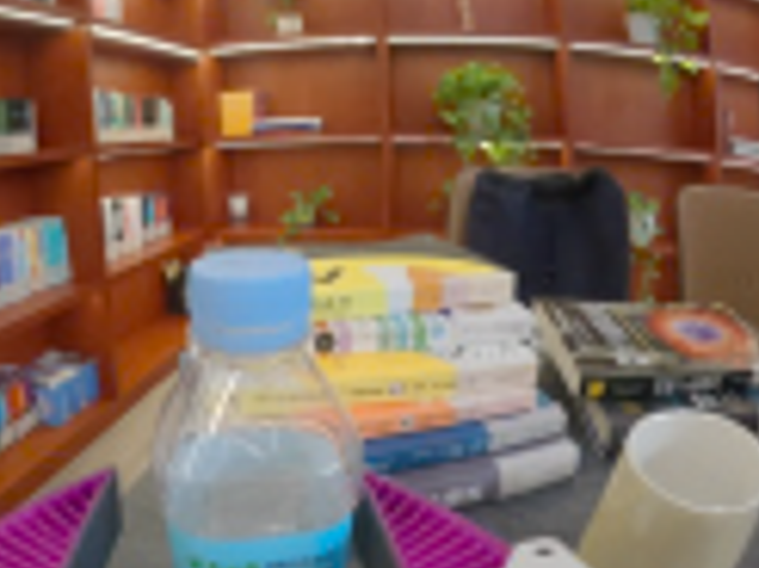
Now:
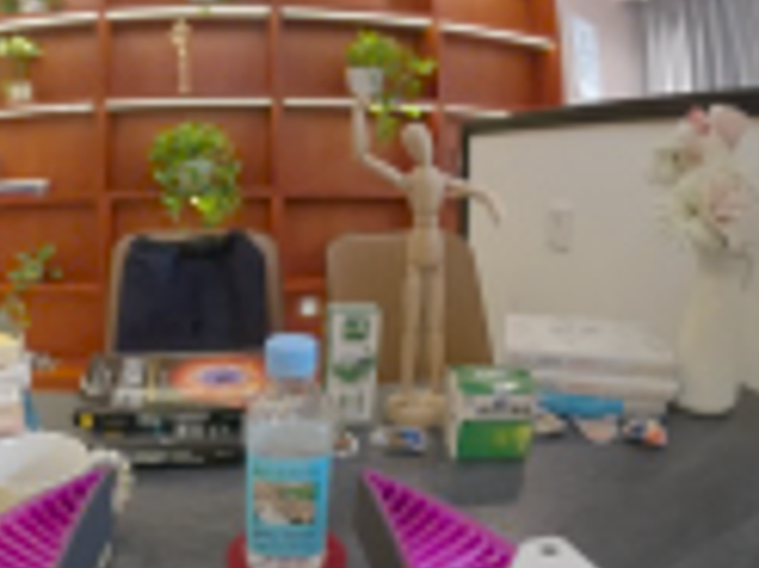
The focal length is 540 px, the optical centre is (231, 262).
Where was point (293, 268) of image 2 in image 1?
hidden
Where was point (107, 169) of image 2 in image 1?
[391, 108]
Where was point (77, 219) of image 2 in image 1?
[355, 161]
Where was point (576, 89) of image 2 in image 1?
out of view
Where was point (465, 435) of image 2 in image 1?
out of view
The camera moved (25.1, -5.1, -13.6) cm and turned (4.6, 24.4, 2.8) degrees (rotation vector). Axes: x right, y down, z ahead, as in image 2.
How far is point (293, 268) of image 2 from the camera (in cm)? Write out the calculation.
Same point in image 1: hidden, so can't triangulate
Depth by eye ≈ 258.0 cm
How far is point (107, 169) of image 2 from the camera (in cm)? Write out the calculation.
Same point in image 1: (391, 108)
Lens distortion: too large to triangulate
Depth by eye ≈ 246.2 cm
